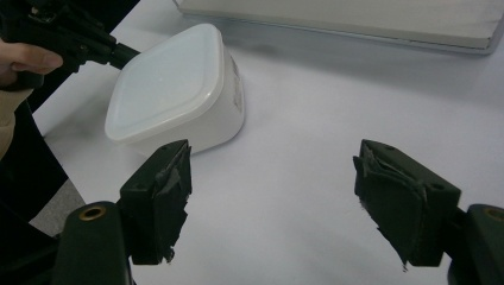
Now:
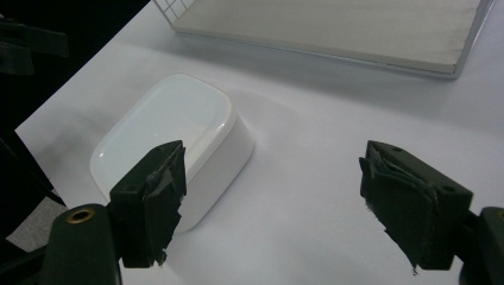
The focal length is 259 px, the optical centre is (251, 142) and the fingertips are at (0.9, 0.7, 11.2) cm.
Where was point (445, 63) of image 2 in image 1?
[478, 37]
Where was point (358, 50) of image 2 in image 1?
[377, 26]
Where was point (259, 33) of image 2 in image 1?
[270, 12]
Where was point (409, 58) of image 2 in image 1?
[435, 33]
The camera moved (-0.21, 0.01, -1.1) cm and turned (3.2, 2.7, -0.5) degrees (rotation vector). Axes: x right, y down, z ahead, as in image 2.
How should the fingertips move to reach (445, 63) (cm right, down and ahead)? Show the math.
Same point in image 1: (478, 37)
Lens distortion: small
Without the rotation = (478, 37) rotated by (-3.2, -2.7, 0.5) degrees = (454, 59)
Parallax in x = 454 - 445 = 9 px, too small to triangulate
Depth by eye: about 20.7 cm
Right of the camera = (x - centre x) * depth / focal length = (445 - 251) * 20.7 / 259 = 15.5 cm
Down from the camera = (y - centre y) * depth / focal length = (63 - 142) * 20.7 / 259 = -6.3 cm
From the fingertips = (right, down, depth) - fingertips = (15.5, -6.3, 20.7) - (0.9, 0.7, 11.2) = (14.6, -7.0, 9.5) cm
Would the fingertips close on that exact spot? no
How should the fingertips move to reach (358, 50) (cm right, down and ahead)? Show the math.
Same point in image 1: (377, 26)
Lens distortion: small
Without the rotation = (377, 26) rotated by (-3.2, -2.7, 0.5) degrees = (361, 46)
Parallax in y = 46 - 50 = -4 px, too small to triangulate
Depth by eye: about 24.8 cm
Right of the camera = (x - centre x) * depth / focal length = (358 - 251) * 24.8 / 259 = 10.2 cm
Down from the camera = (y - centre y) * depth / focal length = (50 - 142) * 24.8 / 259 = -8.8 cm
From the fingertips = (right, down, depth) - fingertips = (10.2, -8.8, 24.8) - (0.9, 0.7, 11.2) = (9.3, -9.5, 13.6) cm
Would the fingertips close on that exact spot? no
